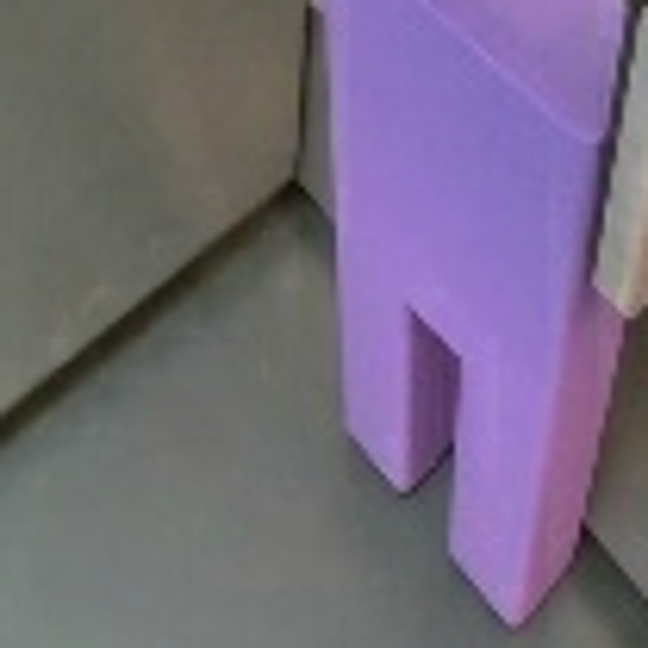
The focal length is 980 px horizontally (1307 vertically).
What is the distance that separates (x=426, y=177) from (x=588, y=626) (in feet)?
0.272

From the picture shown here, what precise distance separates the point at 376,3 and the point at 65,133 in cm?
10.3

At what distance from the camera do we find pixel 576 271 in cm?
13.8

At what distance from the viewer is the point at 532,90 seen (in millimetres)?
128

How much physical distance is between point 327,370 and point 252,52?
0.062m

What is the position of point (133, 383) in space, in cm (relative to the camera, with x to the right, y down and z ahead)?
(-4.4, 1.0, 23.5)

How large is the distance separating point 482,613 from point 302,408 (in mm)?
56

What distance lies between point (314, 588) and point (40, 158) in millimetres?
94

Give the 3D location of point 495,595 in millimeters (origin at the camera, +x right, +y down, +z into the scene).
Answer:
(35, 41, 194)

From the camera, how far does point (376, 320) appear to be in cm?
19.3

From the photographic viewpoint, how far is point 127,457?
225mm

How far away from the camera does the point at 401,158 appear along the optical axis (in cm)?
16.0

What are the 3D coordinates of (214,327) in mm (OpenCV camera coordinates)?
(-26, 0, 240)

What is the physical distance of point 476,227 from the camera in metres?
0.152

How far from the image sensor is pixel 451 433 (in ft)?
0.697

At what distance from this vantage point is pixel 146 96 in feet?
0.763

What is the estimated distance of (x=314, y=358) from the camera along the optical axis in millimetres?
233
